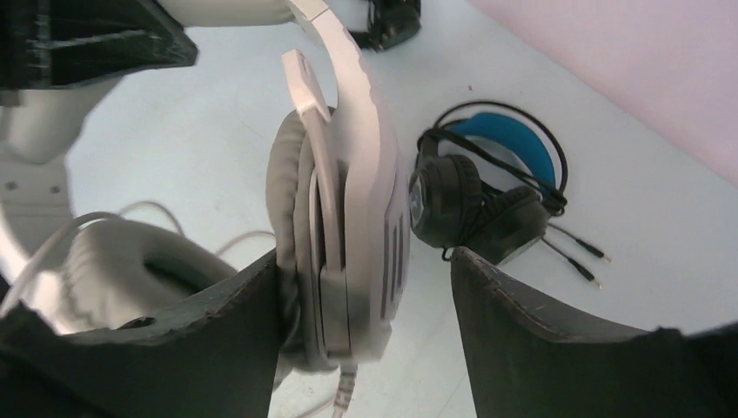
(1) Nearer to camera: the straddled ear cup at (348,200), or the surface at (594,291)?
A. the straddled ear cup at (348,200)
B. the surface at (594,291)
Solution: A.
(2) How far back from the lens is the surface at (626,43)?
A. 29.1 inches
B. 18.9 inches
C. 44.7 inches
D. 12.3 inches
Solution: B.
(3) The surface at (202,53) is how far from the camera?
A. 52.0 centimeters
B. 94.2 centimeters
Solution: A.
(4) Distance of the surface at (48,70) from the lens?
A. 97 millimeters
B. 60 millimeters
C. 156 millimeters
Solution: C.
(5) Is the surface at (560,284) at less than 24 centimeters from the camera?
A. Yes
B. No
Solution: B.
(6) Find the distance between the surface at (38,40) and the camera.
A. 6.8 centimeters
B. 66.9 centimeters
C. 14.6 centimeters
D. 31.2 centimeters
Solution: C.
